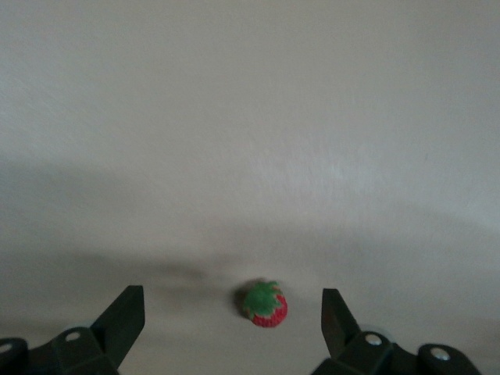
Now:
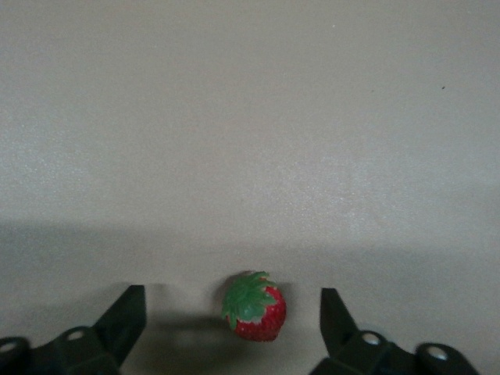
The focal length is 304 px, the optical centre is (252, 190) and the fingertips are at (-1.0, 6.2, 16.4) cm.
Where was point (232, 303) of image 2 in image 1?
[251, 302]
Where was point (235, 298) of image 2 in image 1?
[254, 299]
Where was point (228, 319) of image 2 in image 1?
[248, 312]
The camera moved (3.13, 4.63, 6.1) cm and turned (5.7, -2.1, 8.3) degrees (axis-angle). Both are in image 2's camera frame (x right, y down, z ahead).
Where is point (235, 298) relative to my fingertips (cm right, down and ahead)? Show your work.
In image 1: (254, 299)
Lens distortion: small
Without the rotation = (254, 299) rotated by (-5.7, 2.1, -8.3) degrees = (284, 332)
Shift in x = 284 - 235 = 49 px
Pixels from centre = 284 - 252 = 32 px
Depth = (focal length × move right - pixels from centre × move ahead) / shift = (304 × 3.13 - 32 × 6.1) / 49 = (951.52 - 195.2) / 49 = 756.32 / 49 = 15.4 cm
Right of the camera = (x - centre x) × depth / focal length = (235 - 252) × 15.4 / 304 = -0.9 cm
Down from the camera = (y - centre y) × depth / focal length = (298 - 190) × 15.4 / 304 = 5.5 cm
From the fingertips = (right, down, depth) - fingertips = (-0.9, 5.5, 15.4) - (-1.0, 6.2, 16.4) = (0.1, -0.7, -1.0) cm
Would closing now pinch that exact spot? yes
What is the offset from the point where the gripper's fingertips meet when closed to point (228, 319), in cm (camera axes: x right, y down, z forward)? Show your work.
In image 1: (248, 312)
Lens distortion: small
Without the rotation = (248, 312) rotated by (-5.7, 2.1, -8.3) degrees = (280, 347)
Shift in x = 280 - 228 = 52 px
Pixels from centre = 280 - 252 = 28 px
Depth = (focal length × move right - pixels from centre × move ahead) / shift = (304 × 3.13 - 28 × 6.1) / 52 = (951.52 - 170.8) / 52 = 780.72 / 52 = 15.0 cm
Right of the camera = (x - centre x) × depth / focal length = (228 - 252) × 15.0 / 304 = -1.2 cm
Down from the camera = (y - centre y) × depth / focal length = (319 - 190) × 15.0 / 304 = 6.4 cm
From the fingertips = (right, down, depth) - fingertips = (-1.2, 6.4, 15.0) - (-1.0, 6.2, 16.4) = (-0.2, 0.2, -1.4) cm
Would closing now pinch that exact spot? yes
